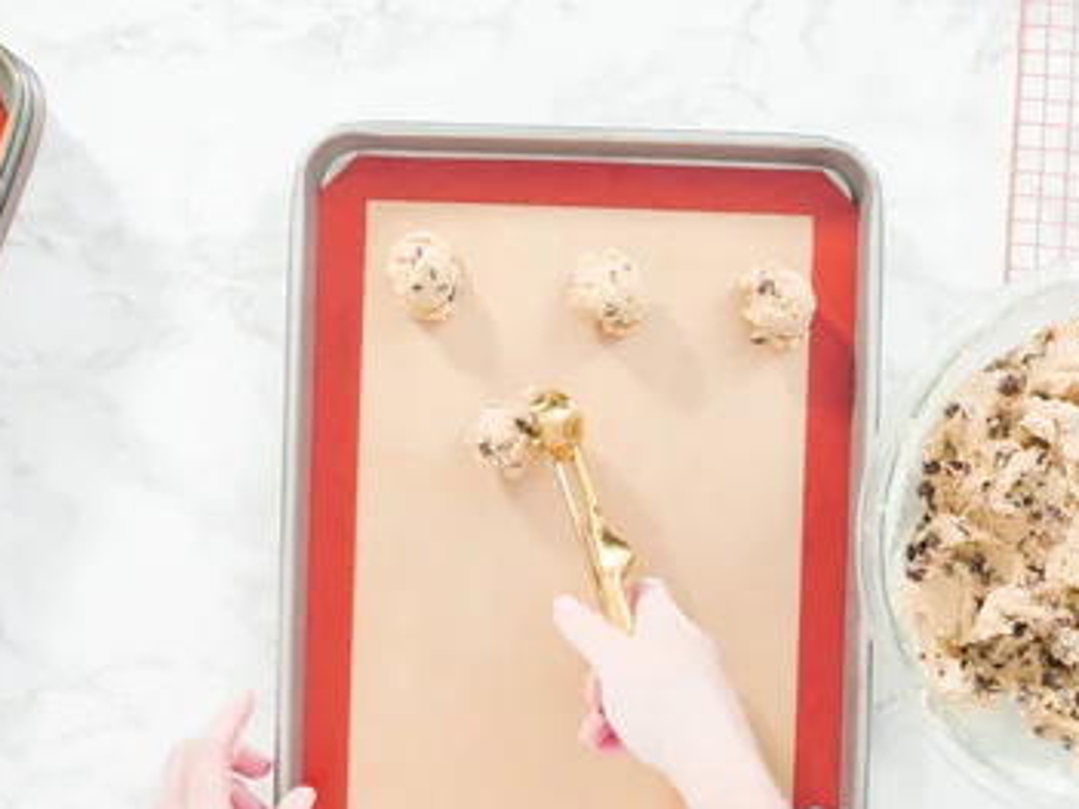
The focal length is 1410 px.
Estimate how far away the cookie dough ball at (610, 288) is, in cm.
87.5
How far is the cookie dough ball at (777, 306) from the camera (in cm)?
87.8
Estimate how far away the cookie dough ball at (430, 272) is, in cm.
87.6
